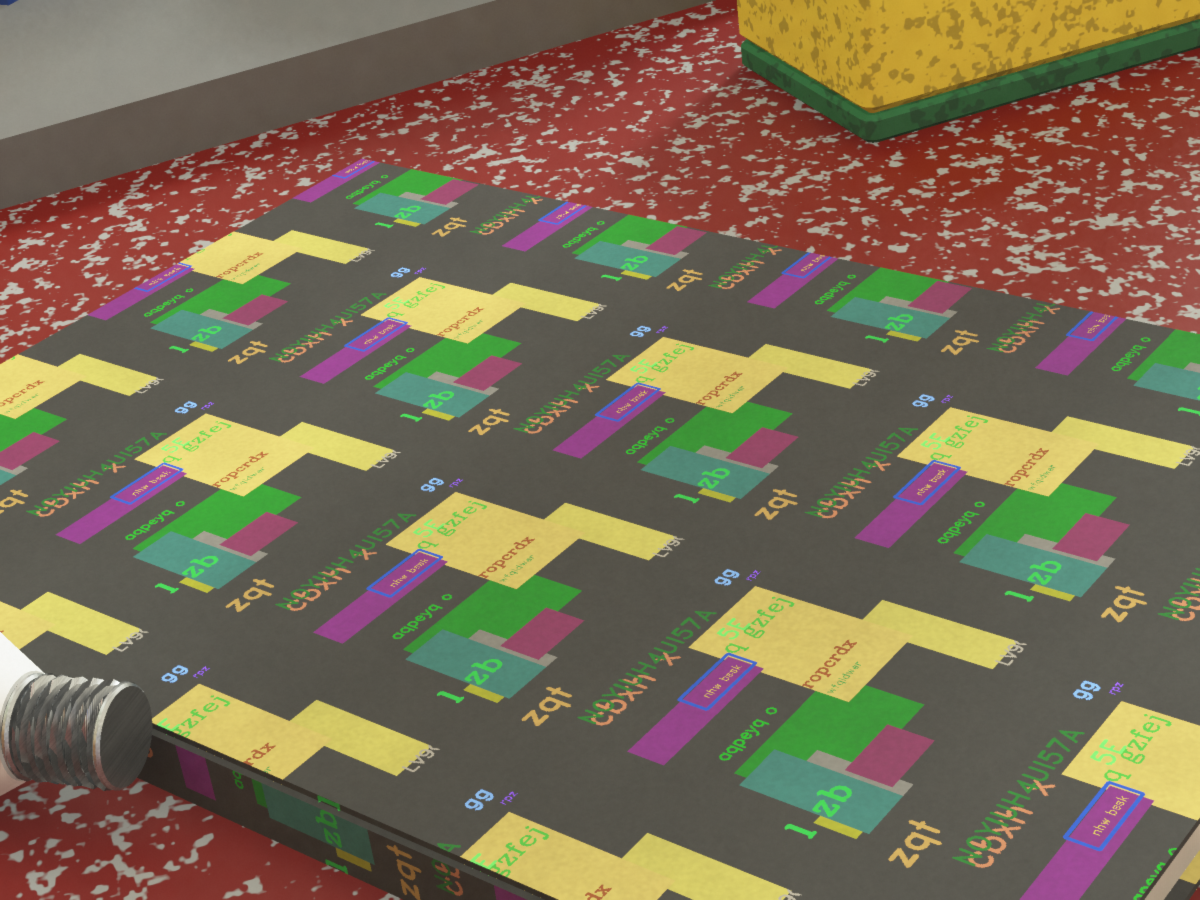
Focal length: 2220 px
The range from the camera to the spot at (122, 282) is 43.1 cm.
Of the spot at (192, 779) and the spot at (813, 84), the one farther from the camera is the spot at (813, 84).
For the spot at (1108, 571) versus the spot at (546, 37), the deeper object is the spot at (546, 37).
